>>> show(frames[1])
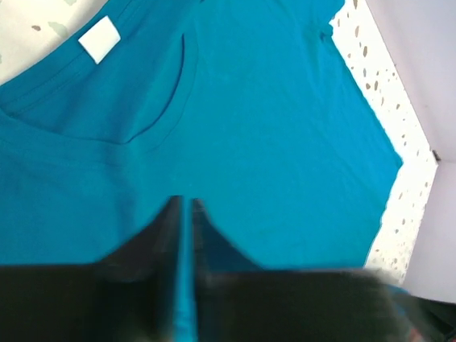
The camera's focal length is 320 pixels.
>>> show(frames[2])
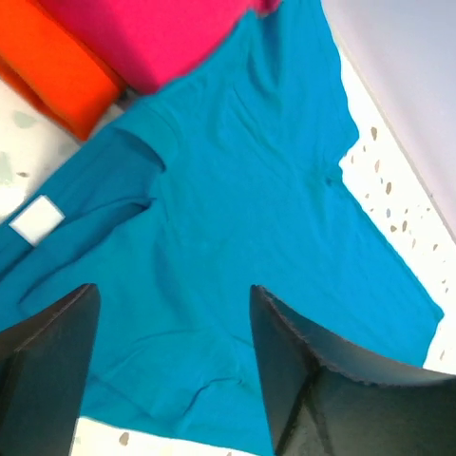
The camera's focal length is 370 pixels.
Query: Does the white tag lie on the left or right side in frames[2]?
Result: Left.
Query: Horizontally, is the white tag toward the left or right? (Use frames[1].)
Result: Left.
